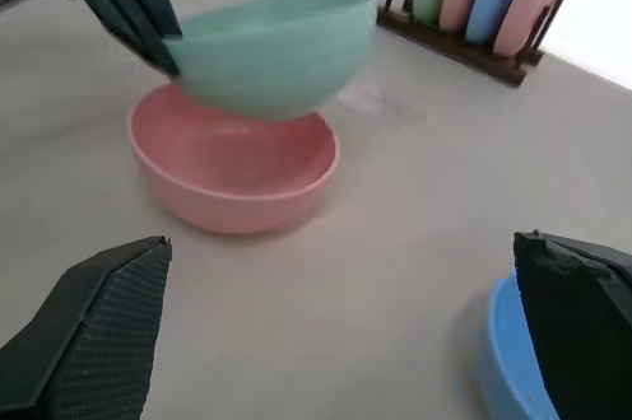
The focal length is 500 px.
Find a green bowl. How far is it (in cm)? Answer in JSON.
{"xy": [269, 57], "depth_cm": 24.8}
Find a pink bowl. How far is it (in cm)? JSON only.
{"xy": [229, 172], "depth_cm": 35.6}
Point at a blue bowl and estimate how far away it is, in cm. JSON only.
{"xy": [517, 404], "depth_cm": 21.8}
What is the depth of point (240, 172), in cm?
35.9
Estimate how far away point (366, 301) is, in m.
0.304
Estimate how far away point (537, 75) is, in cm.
64.3
